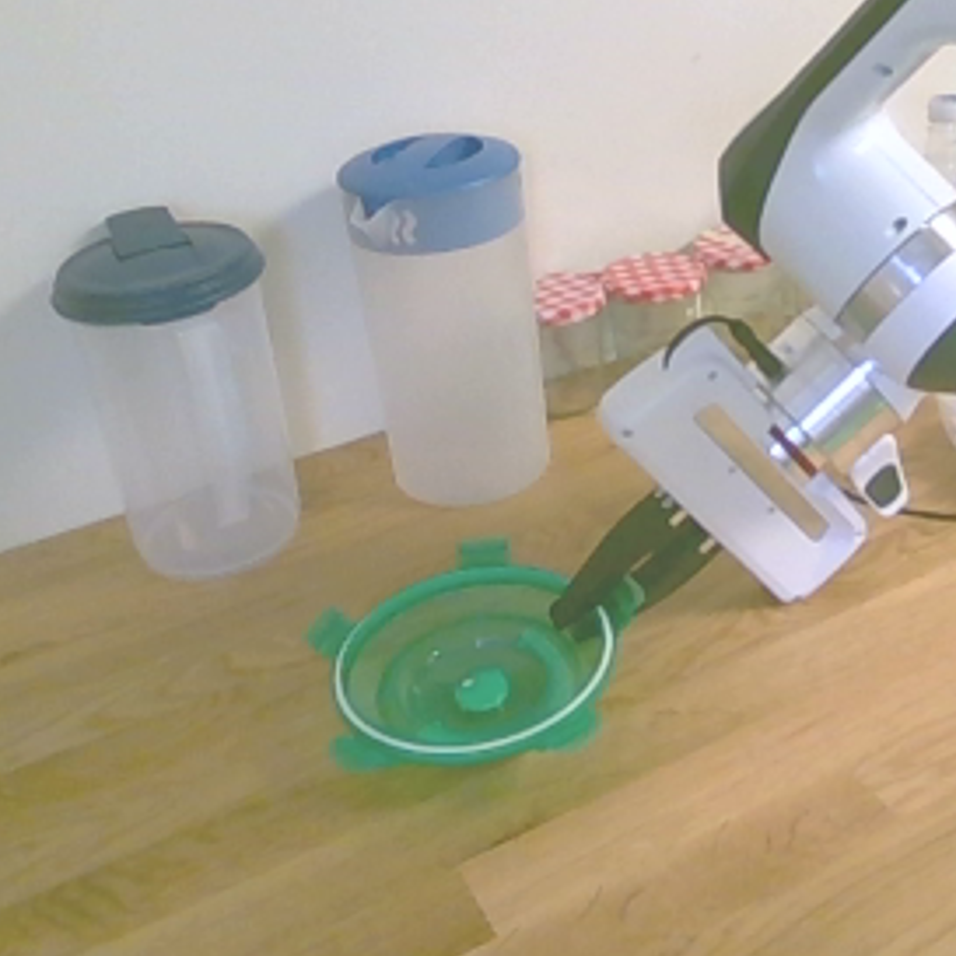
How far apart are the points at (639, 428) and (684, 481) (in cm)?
4.9
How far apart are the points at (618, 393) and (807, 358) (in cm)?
11.0
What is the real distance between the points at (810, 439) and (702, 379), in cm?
7.8
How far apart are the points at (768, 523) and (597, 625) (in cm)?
11.7
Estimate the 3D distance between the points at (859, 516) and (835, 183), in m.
0.231
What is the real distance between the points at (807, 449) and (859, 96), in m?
0.222
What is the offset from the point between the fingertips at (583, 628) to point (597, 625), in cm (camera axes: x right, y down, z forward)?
0.8, -0.2, -0.1
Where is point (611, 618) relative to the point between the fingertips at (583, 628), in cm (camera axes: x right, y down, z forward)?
1.7, -0.7, -0.4
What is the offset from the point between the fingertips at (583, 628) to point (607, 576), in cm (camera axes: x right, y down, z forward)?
1.5, -3.3, -0.9
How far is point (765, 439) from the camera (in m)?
0.789
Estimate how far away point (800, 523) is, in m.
0.826
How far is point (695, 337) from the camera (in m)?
0.759
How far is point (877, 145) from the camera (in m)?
0.713
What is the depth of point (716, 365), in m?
0.754
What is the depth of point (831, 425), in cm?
77.4
